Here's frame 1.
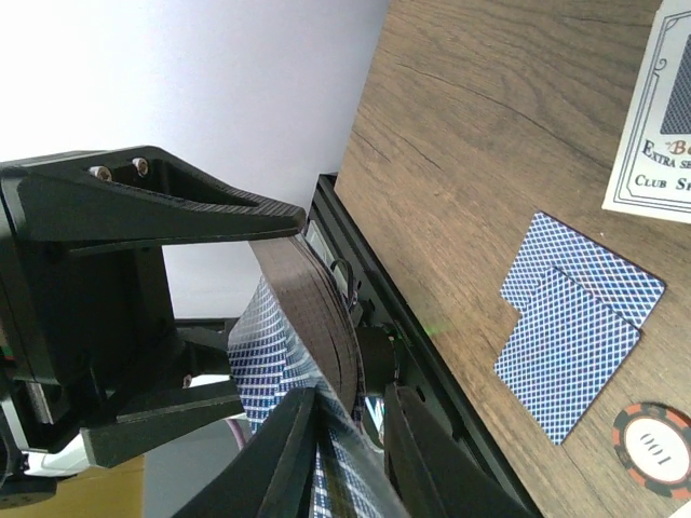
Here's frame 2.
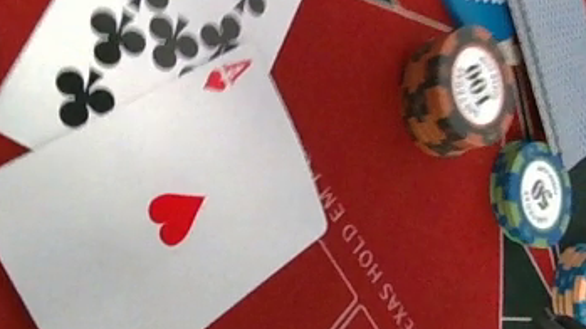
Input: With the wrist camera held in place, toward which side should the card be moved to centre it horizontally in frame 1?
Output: left
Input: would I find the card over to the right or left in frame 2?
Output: left
